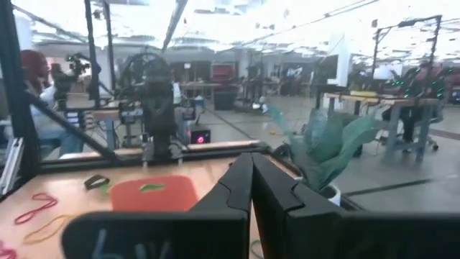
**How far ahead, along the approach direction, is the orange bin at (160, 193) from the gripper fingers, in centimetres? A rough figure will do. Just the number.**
29

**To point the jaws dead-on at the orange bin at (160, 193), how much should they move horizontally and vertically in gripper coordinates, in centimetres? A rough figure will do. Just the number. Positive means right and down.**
-14, 22

